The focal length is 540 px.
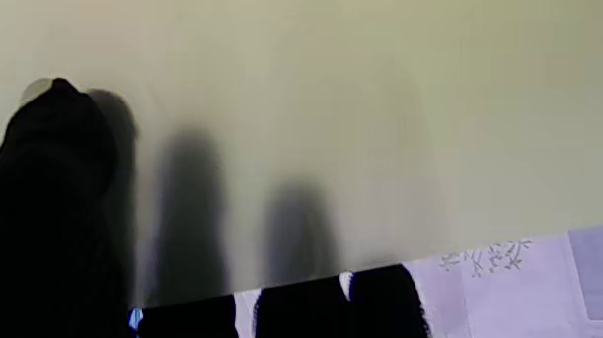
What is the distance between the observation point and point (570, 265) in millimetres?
589

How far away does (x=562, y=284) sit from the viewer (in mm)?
594

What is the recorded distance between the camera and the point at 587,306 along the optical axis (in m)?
0.58

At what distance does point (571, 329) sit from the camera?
1.919ft

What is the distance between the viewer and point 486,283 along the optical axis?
64.5 centimetres
